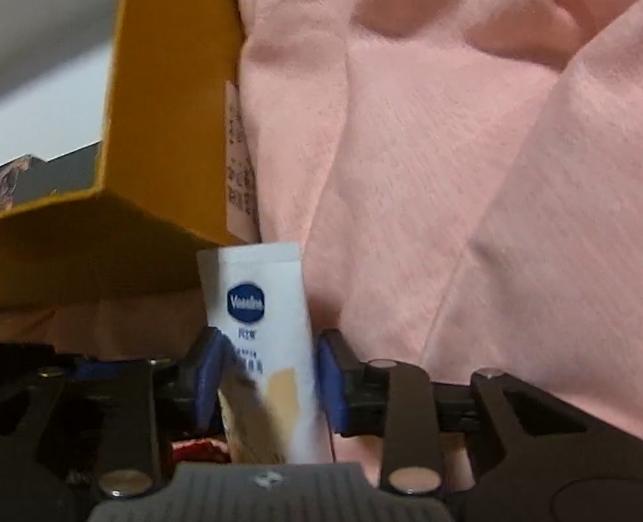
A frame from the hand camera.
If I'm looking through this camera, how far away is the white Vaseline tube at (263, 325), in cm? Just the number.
14
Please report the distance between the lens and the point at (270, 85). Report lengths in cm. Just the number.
20
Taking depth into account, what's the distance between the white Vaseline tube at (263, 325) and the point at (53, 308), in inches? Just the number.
7
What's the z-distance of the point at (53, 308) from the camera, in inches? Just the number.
10
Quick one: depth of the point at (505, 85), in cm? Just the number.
13
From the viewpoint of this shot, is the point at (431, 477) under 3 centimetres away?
no
